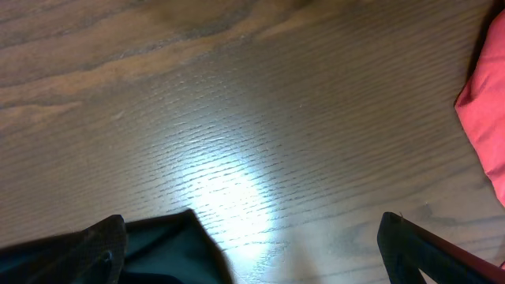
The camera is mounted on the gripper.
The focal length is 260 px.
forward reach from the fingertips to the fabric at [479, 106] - 0.118 metres.
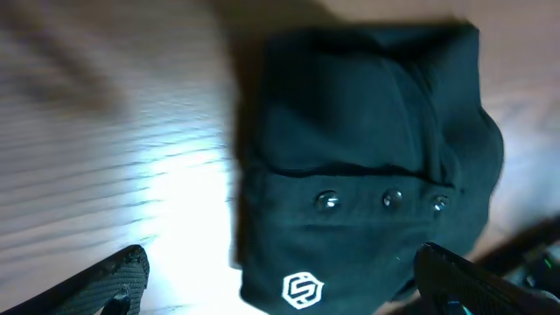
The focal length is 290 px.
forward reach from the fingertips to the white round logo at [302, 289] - 0.035 metres.
